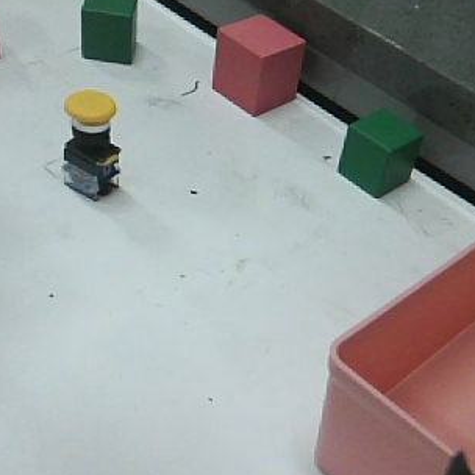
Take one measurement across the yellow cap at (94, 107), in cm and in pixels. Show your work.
Physical size ≈ 3.7 cm
Endpoints: (64, 103), (115, 111)
Size in the image = √((115 − 64)² + (111 − 103)²) = 52 px
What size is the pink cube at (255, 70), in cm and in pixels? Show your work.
Physical size ≈ 9.0 cm
Endpoints: (249, 110), (265, 16)
Size in the image = √((265 − 249)² + (110 − 16)²) = 95 px
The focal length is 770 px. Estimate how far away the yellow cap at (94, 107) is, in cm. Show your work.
Distance from the camera = focal length × physical size ÷ size in the image = 770 × 3.7 ÷ 52 = 54.8 cm
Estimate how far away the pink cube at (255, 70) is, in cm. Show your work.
Distance from the camera = focal length × physical size ÷ size in the image = 770 × 9.0 ÷ 95 = 72.9 cm
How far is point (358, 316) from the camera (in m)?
0.573
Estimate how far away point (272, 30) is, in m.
0.721
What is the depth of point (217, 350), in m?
0.530
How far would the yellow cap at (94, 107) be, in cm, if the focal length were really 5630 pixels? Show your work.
Distance from the camera = focal length × physical size ÷ size in the image = 5630 × 3.7 ÷ 52 = 400.6 cm
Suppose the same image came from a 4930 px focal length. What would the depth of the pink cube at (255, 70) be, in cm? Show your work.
Distance from the camera = focal length × physical size ÷ size in the image = 4930 × 9.0 ÷ 95 = 467.1 cm
